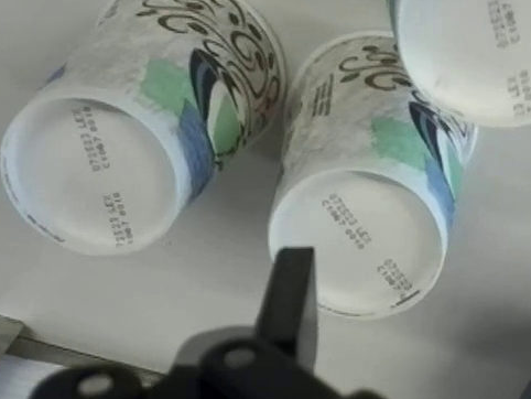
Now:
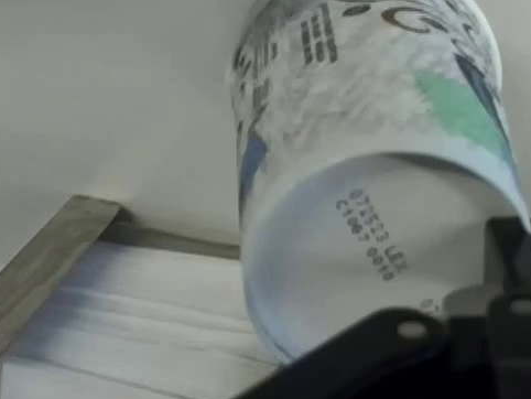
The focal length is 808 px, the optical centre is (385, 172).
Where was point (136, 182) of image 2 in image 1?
[40, 301]
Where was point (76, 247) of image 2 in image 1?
out of view
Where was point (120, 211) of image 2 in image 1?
[23, 329]
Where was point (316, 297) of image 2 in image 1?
out of view
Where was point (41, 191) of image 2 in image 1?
out of view
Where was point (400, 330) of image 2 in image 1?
on the gripper
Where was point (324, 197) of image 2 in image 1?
moved
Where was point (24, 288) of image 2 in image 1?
out of view
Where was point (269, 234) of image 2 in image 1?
out of view
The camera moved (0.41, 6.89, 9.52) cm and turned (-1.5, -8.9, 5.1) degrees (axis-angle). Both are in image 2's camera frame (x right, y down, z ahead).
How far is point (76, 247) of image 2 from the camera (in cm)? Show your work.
Match in image 1: out of view, so can't triangulate
Depth: about 33.7 cm
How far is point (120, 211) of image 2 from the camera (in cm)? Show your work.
Match in image 1: (23, 329)
Lens distortion: small
Corrected for the turn = (23, 329) rotated by (1.5, 8.9, -5.1) degrees = (179, 324)
Parallax in y = 324 - 211 = 113 px
Pixels from centre = 324 - 172 = 152 px
Depth = (focal length * move down - pixels from centre * move ahead) / parallax = (808 * 6.89 - 152 * 9.52) / 113 = (5567.12 - 1447.04) / 113 = 4120.08 / 113 = 36.5 cm
